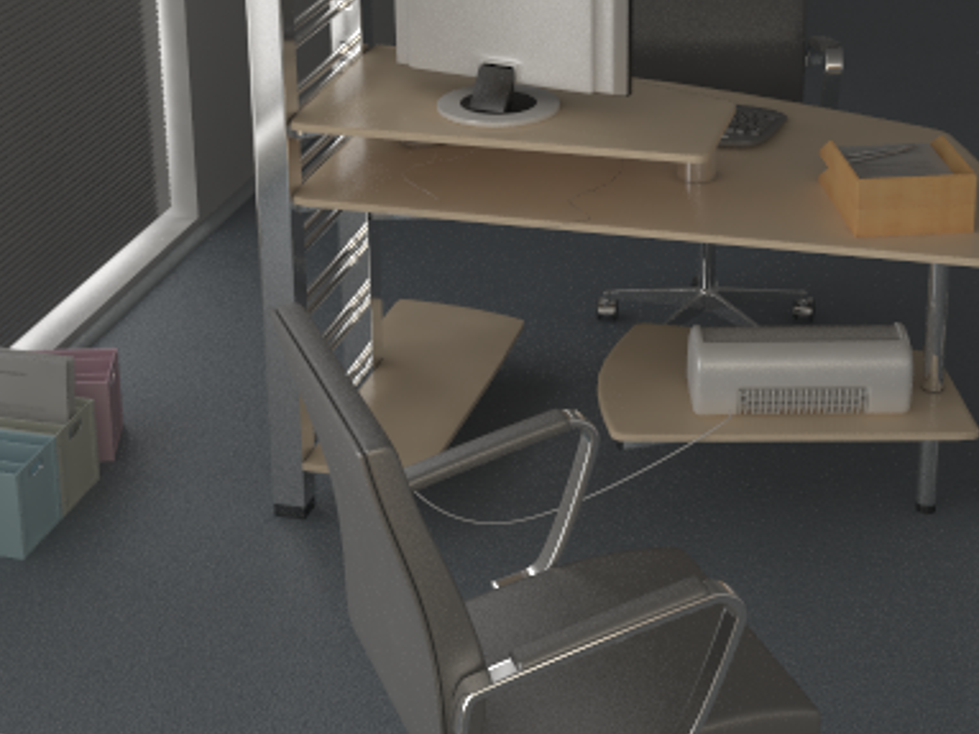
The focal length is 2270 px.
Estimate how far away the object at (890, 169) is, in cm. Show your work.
Opposite edges: (824, 179), (974, 174)
Real size: about 29.0 cm
Size in pixels = sqrt((974 - 824)^2 + (179 - 174)^2) = 150 px
Distance = focal length * real size / size in pixels = 2270 * 29.0 / 150 = 438.9 cm
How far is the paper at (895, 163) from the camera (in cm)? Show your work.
Opposite edges: (839, 151), (951, 174)
Real size: about 22.1 cm
Size in pixels = sqrt((951 - 839)^2 + (174 - 151)^2) = 114 px
Distance = focal length * real size / size in pixels = 2270 * 22.1 / 114 = 440.1 cm
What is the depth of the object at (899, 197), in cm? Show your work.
Opposite edges: (830, 199), (975, 208)
Real size: about 28.1 cm
Size in pixels = sqrt((975 - 830)^2 + (208 - 199)^2) = 145 px
Distance = focal length * real size / size in pixels = 2270 * 28.1 / 145 = 439.9 cm
